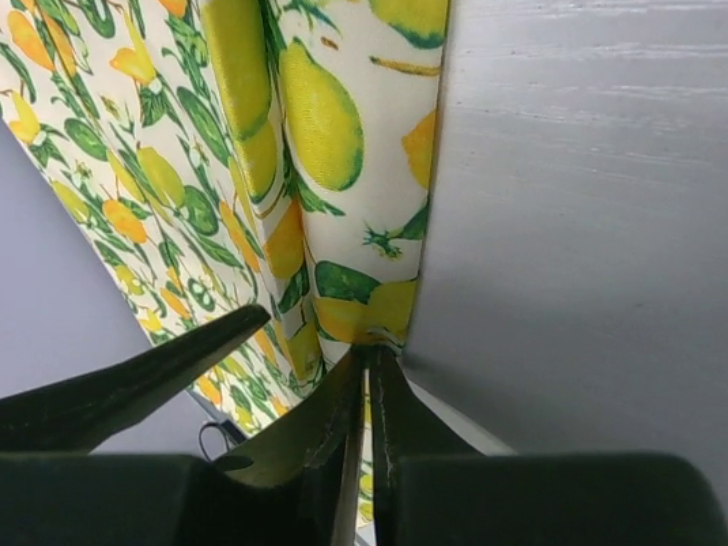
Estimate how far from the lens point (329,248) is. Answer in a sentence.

I'd estimate 11.7 centimeters.

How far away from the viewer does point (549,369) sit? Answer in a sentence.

It's roughly 9.6 centimeters from the lens.

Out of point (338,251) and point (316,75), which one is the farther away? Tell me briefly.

Farther: point (338,251)

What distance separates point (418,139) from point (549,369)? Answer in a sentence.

They're about 4.7 centimeters apart.

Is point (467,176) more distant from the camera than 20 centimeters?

No

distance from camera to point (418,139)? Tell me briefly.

Somewhere near 8.7 centimeters.

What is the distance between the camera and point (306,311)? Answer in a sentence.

The camera is 15.3 centimeters from point (306,311).

